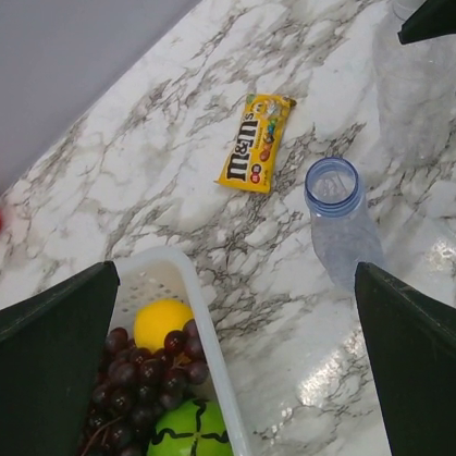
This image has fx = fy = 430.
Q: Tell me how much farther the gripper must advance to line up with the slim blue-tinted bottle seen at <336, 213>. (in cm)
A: 7.1 cm
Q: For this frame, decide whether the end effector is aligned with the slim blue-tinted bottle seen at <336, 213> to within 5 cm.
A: No
